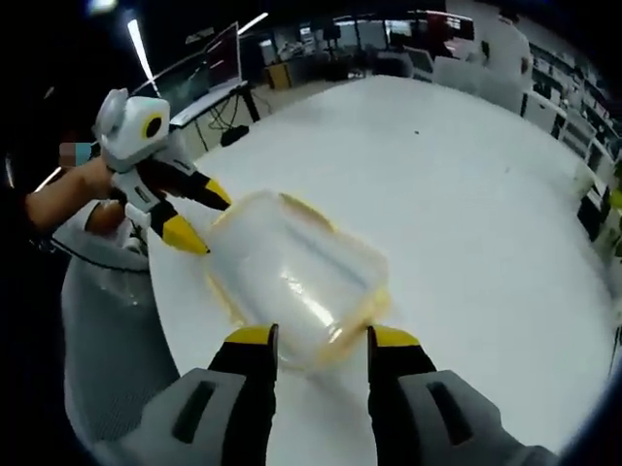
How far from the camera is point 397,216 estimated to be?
247mm

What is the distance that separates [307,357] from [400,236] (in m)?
0.167

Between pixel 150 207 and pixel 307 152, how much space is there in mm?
307

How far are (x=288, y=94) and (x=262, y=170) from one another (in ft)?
13.476

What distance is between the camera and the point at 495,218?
0.208 meters

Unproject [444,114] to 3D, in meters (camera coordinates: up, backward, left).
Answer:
(0.334, -0.414, -0.344)

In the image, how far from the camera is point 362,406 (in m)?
0.133

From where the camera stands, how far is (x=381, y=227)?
0.243 m

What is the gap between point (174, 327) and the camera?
21.4cm

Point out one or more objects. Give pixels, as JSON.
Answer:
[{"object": "container", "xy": [296, 277]}, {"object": "monitor", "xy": [219, 63]}]

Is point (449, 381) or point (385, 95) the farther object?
point (385, 95)

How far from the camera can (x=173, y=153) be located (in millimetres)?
184

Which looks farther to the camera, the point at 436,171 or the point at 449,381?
the point at 436,171

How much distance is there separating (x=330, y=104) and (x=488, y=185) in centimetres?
51.4

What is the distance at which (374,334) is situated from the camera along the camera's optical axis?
0.090m

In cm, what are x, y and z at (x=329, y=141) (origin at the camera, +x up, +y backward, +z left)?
(19.5, -39.4, -2.2)

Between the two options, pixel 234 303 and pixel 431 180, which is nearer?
pixel 234 303

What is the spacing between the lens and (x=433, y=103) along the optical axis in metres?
0.469
